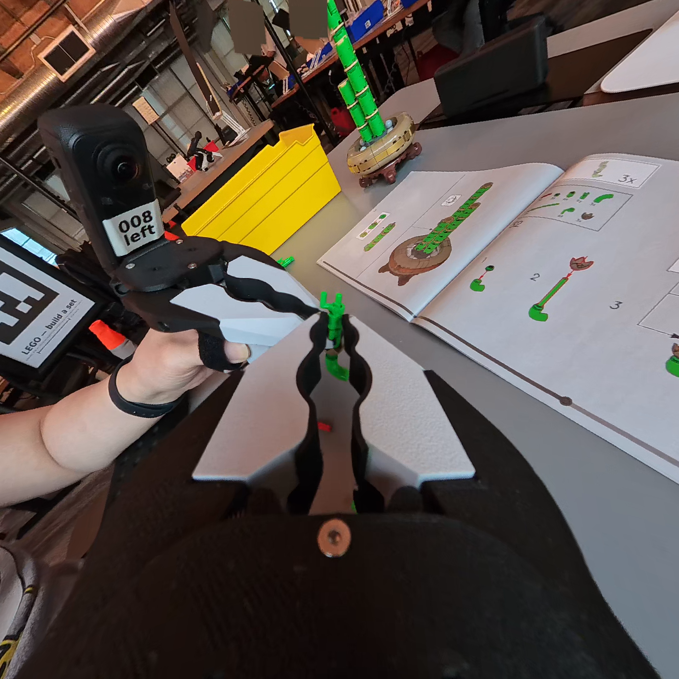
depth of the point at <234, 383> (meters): 0.090
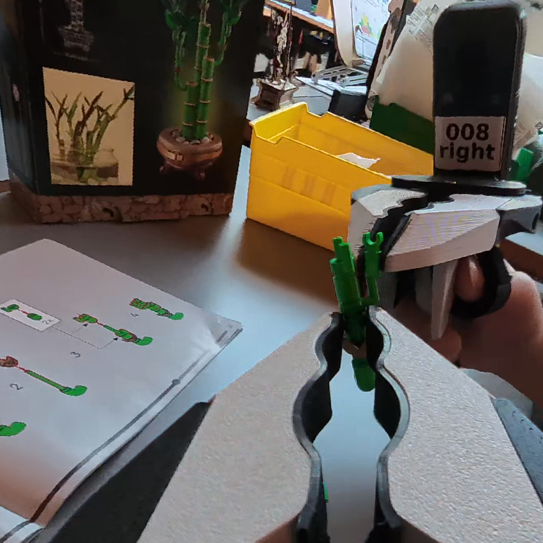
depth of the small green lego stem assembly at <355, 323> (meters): 0.136
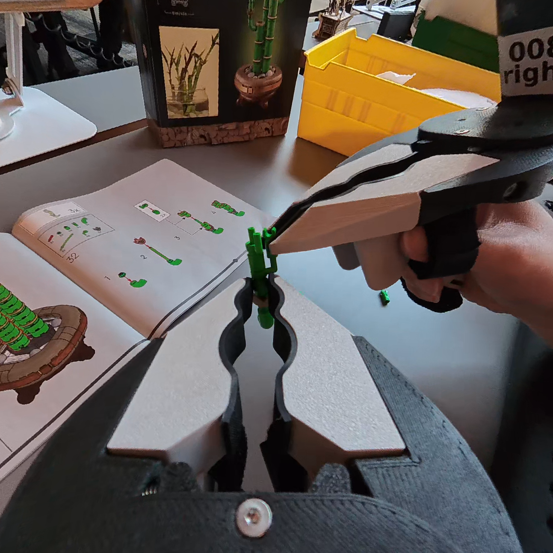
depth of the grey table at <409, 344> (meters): 0.266
